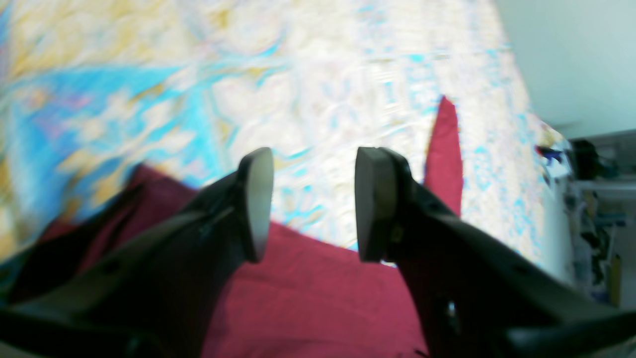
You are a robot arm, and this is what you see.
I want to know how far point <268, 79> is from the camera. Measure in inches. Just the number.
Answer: 8.5
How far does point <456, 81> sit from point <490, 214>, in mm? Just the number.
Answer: 262
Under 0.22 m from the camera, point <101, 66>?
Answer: yes
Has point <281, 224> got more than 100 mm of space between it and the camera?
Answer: yes
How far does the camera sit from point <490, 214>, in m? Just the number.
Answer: 0.525
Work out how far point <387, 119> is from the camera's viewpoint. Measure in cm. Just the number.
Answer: 32.3
